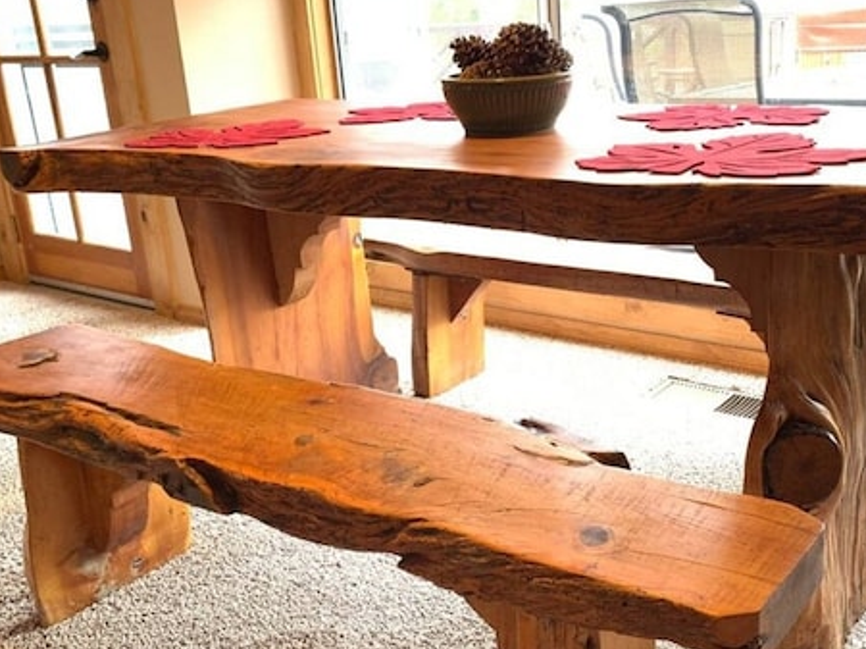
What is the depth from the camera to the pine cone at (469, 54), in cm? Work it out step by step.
Edge pixels: (448, 47), (489, 47)
True size across the line of sight ≈ 6.6 cm
Size in pixels = 489 - 448 = 41 px
Focal length ≈ 970 px
Depth = focal length · true size / size in pixels = 970 · 6.6 / 41 = 156.1 cm
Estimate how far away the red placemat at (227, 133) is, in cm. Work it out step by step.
Edge pixels: (126, 147), (328, 129)
True size across the line of sight ≈ 37.5 cm
Size in pixels = √((328 - 126)² + (147 - 129)²) = 203 px
Depth = focal length · true size / size in pixels = 970 · 37.5 / 203 = 179.2 cm
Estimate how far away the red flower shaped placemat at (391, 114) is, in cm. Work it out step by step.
Edge pixels: (341, 119), (454, 115)
True size across the line of sight ≈ 22.9 cm
Size in pixels = √((454 - 341)² + (119 - 115)²) = 113 px
Depth = focal length · true size / size in pixels = 970 · 22.9 / 113 = 196.6 cm
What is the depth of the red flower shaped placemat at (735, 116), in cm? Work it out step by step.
Edge pixels: (621, 120), (827, 112)
True size across the line of sight ≈ 33.9 cm
Size in pixels = √((827 - 621)² + (120 - 112)²) = 206 px
Depth = focal length · true size / size in pixels = 970 · 33.9 / 206 = 159.6 cm
